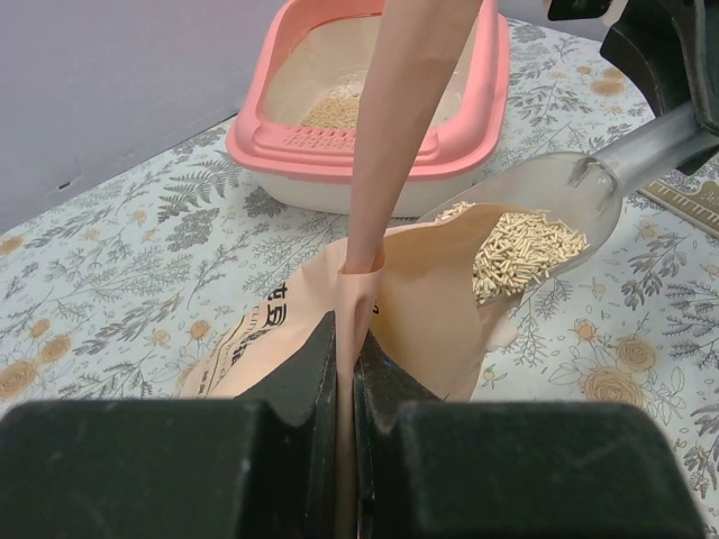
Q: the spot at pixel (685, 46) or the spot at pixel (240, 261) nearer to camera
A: spot at pixel (685, 46)
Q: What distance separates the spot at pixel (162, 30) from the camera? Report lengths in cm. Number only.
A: 57.0
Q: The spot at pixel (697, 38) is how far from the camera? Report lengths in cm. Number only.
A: 21.8
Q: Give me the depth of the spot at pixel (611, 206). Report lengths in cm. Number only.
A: 20.8
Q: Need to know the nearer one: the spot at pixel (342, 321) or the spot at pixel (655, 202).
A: spot at pixel (342, 321)
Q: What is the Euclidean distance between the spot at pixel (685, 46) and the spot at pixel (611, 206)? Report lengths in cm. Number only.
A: 9.9
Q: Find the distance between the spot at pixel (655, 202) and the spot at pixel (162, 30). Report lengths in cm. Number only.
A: 61.8
